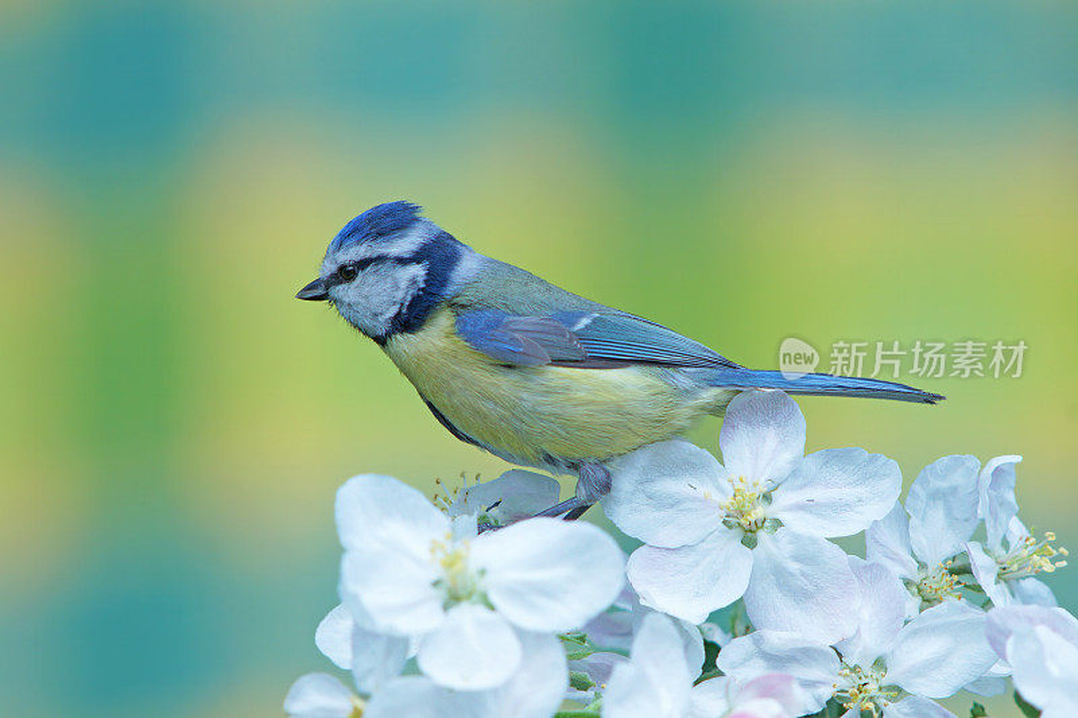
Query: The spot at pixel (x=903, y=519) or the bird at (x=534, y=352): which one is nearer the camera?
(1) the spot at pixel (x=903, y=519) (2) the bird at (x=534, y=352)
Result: 1
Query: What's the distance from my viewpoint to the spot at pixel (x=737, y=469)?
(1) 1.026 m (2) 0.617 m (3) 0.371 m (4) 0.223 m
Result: 4
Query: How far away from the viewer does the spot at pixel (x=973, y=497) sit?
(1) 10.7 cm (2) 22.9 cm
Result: 2
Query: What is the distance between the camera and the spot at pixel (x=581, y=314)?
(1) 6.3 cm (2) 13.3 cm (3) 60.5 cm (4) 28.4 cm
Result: 4
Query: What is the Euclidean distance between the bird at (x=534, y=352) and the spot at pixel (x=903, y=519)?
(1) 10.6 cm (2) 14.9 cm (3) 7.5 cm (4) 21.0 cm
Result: 3
